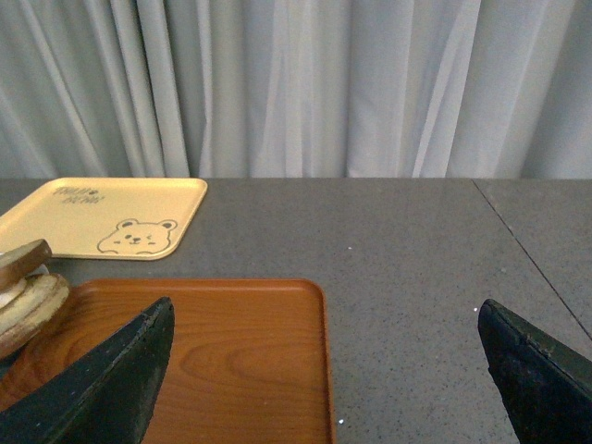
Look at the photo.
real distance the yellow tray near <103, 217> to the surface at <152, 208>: 3.0 inches
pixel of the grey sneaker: No grey sneaker visible
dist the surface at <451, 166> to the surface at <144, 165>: 22.6 inches
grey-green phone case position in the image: No grey-green phone case in this image
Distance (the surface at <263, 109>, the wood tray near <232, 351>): 16.0 inches
